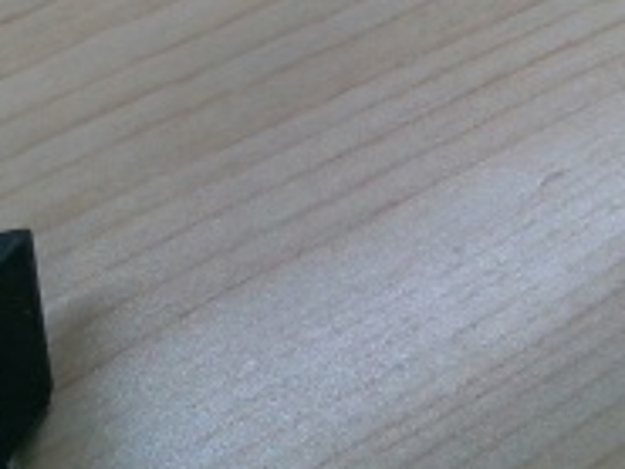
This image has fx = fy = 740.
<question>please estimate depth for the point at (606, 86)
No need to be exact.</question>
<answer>11 cm</answer>
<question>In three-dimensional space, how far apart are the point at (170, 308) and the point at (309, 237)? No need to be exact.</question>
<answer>2 cm</answer>
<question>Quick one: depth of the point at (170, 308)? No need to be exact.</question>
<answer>9 cm</answer>
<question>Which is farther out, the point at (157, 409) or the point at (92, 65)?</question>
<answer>the point at (92, 65)</answer>
